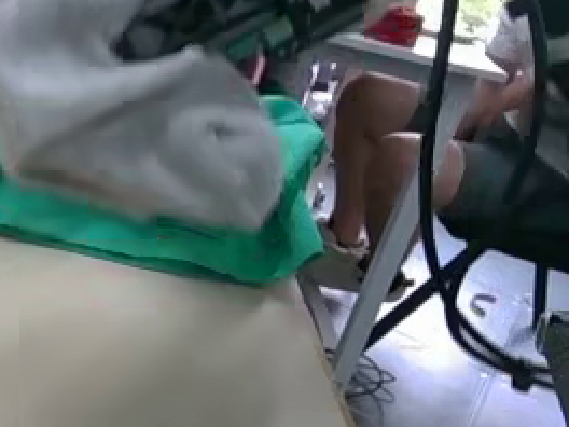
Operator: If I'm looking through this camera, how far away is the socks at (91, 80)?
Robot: 0.289 meters.
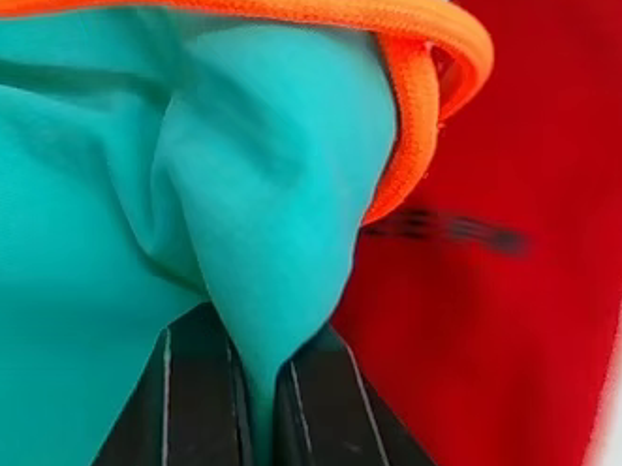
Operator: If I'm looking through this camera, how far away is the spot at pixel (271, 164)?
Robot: 0.075 meters.
